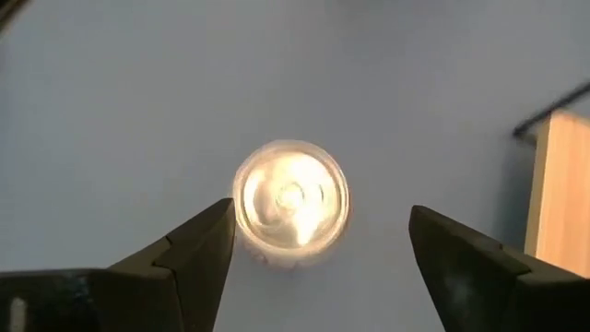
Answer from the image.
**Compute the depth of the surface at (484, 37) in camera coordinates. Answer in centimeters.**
about 33.4 cm

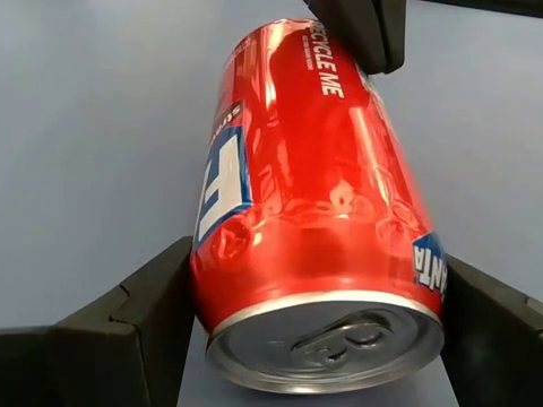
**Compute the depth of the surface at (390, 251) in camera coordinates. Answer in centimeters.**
about 7.2 cm

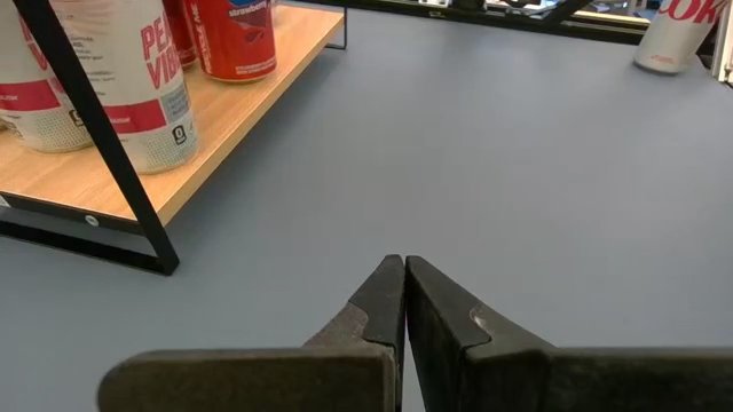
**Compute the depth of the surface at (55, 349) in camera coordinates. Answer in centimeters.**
about 18.9 cm

